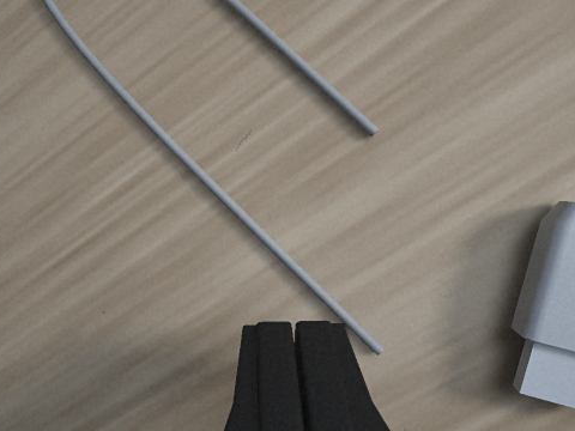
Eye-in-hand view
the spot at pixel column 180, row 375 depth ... 14.5 cm
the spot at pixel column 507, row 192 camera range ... 13.1 cm
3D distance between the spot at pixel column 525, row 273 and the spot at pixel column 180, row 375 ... 11.1 cm
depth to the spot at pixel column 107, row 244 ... 14.5 cm
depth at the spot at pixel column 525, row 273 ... 13.2 cm
